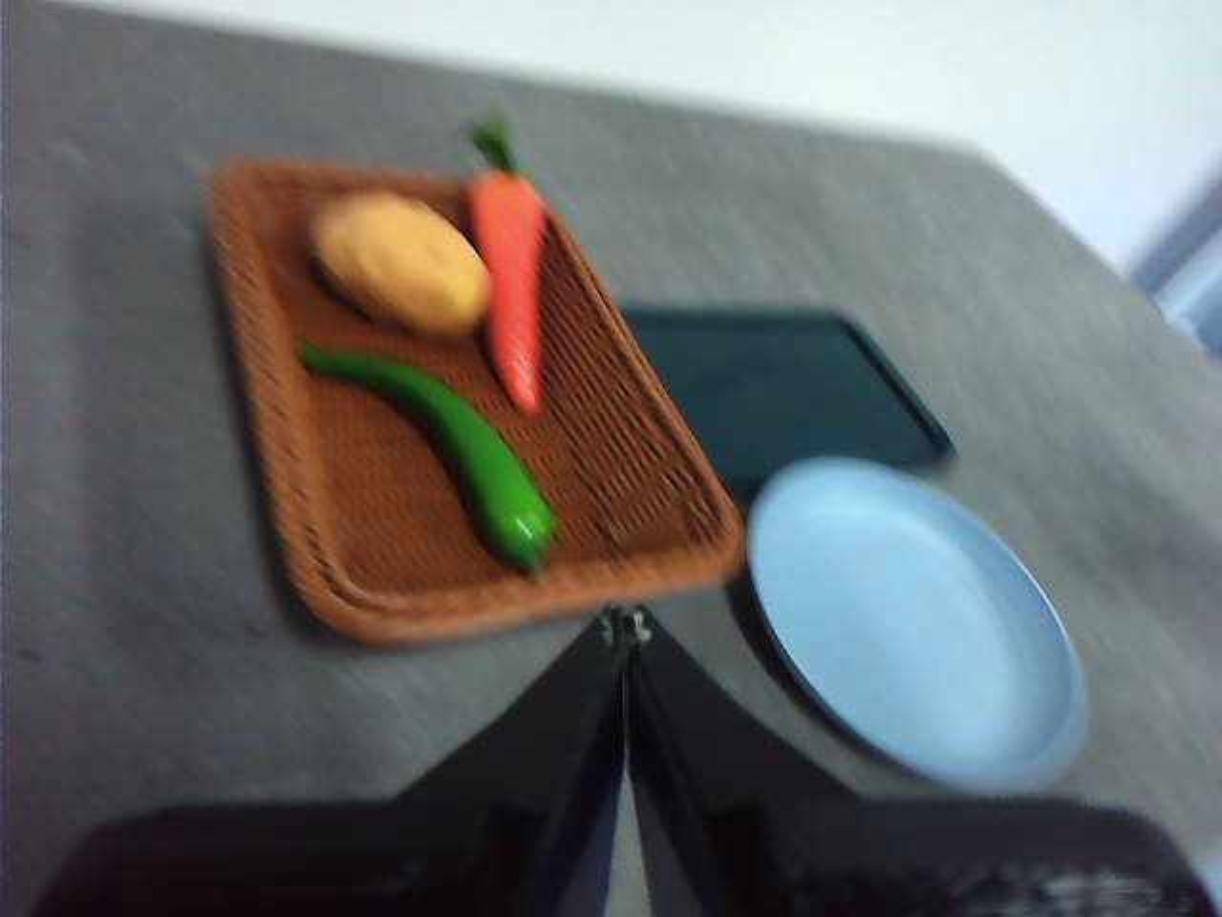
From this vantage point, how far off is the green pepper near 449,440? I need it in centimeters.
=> Somewhere near 40.8 cm.
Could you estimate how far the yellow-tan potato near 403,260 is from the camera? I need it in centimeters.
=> Roughly 43.7 cm from the viewpoint.
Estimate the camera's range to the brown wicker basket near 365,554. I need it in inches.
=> Close to 14.7 in.
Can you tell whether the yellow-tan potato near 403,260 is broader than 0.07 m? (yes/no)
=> Yes
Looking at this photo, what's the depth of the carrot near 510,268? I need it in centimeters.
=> Around 47.4 cm.
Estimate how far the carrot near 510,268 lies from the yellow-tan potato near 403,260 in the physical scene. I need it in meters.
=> Roughly 0.061 m.
